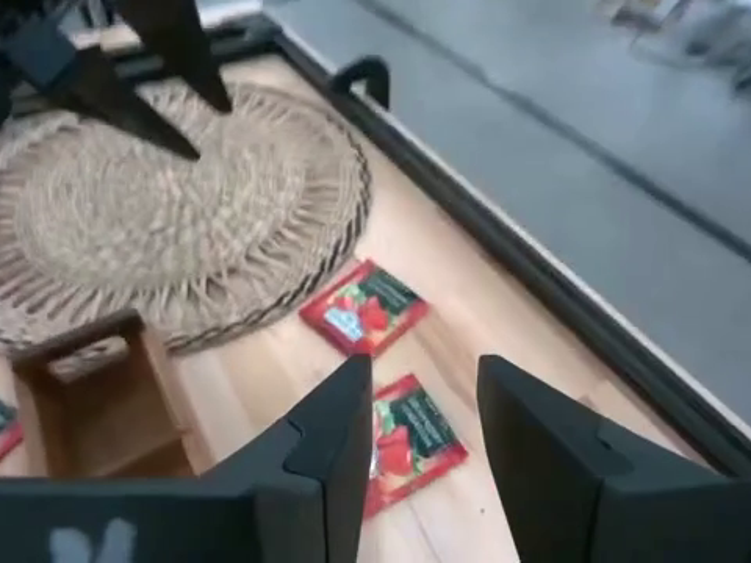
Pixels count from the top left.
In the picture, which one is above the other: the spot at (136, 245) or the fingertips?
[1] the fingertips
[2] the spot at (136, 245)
2
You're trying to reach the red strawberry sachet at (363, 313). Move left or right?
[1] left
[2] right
1
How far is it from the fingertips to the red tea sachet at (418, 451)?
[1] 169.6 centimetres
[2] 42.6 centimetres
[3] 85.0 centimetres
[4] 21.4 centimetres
4
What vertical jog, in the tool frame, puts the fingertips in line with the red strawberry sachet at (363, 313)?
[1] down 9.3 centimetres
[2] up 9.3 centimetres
1
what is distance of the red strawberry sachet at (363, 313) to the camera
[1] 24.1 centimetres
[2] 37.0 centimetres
2
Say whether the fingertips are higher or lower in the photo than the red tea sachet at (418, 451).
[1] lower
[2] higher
2
